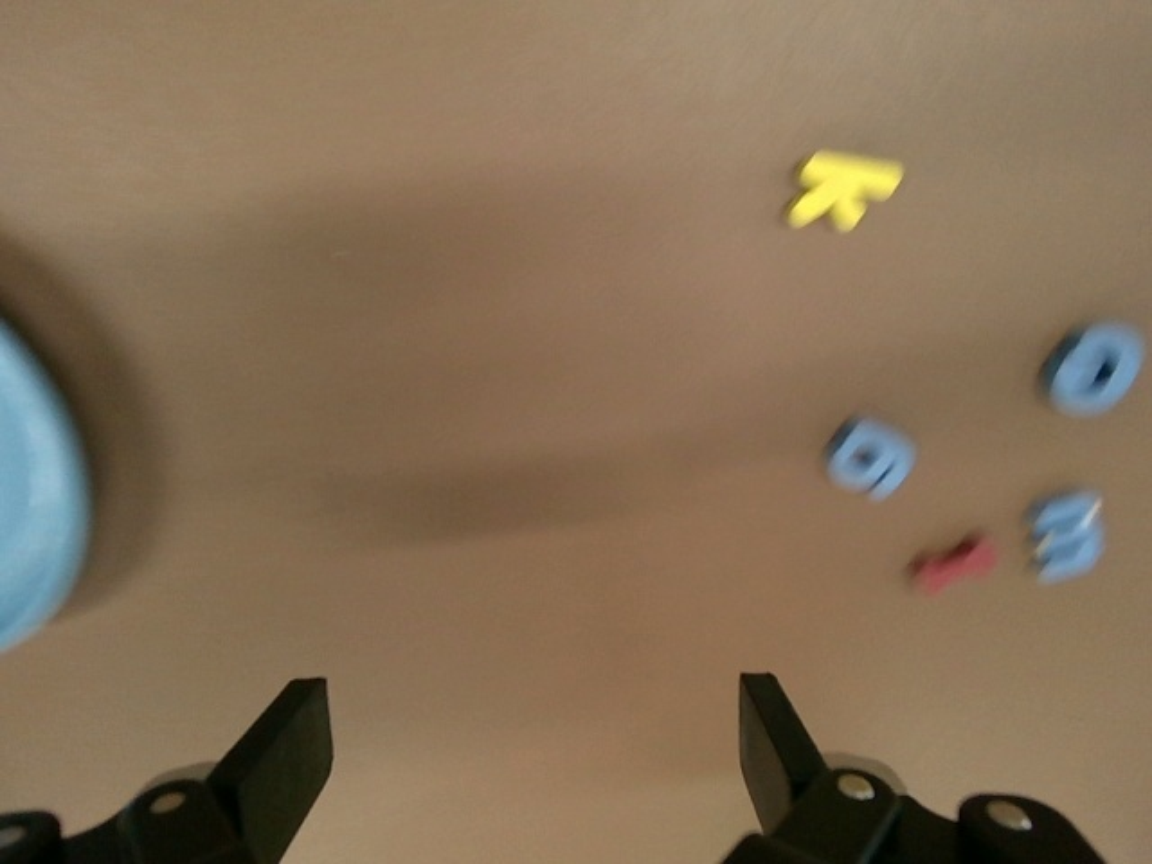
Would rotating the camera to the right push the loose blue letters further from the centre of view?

no

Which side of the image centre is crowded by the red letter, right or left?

right

